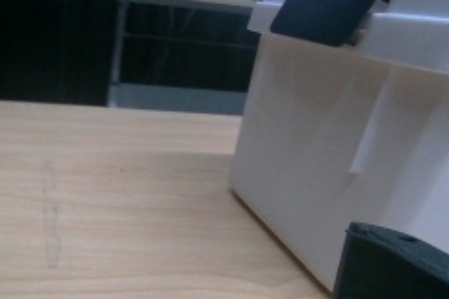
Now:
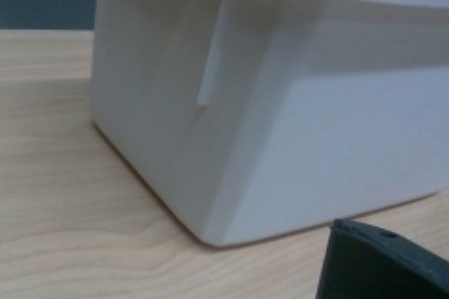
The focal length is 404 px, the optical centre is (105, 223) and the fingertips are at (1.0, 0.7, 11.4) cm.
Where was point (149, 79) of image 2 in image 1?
[298, 152]
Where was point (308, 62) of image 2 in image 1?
out of view
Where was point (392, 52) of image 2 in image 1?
out of view
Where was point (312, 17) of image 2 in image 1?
out of view
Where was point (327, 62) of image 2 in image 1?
out of view
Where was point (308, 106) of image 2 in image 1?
out of view
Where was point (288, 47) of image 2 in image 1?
[448, 126]
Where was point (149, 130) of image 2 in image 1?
[293, 196]
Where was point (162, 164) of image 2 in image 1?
[304, 227]
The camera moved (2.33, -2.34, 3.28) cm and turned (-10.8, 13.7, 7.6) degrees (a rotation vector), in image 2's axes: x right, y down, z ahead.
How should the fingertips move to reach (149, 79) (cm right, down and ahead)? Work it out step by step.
In image 1: (298, 152)
Lens distortion: small
Without the rotation = (298, 152) rotated by (10.8, -13.7, -7.6) degrees = (181, 60)
Disparity in x = 181 - 149 = 32 px
Pixels from centre = 181 - 105 = 76 px
Depth = (focal length · move right - pixels from centre · move ahead) / disparity = (404 · 2.33 - 76 · 3.28) / 32 = (941.32 - 249.28) / 32 = 692.04 / 32 = 21.6 cm
Right of the camera = (x - centre x) · depth / focal length = (149 - 105) · 21.6 / 404 = 2.4 cm
Down from the camera = (y - centre y) · depth / focal length = (79 - 223) · 21.6 / 404 = -7.7 cm
Offset = (right, down, depth) - fingertips = (2.4, -7.7, 21.6) - (1.0, 0.7, 11.4) = (1.4, -8.4, 10.2) cm
Would closing now pinch that exact spot? no
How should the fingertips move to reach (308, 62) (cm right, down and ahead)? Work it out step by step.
In image 1: out of view, so can't triangulate
Depth ≈ 14.2 cm
Right of the camera = (x - centre x) · depth / focal length = (308 - 105) · 14.2 / 404 = 7.1 cm
Down from the camera = (y - centre y) · depth / focal length = (62 - 223) · 14.2 / 404 = -5.7 cm
Offset = (right, down, depth) - fingertips = (7.1, -5.7, 14.2) - (1.0, 0.7, 11.4) = (6.1, -6.4, 2.8) cm
Would closing now pinch that exact spot? no
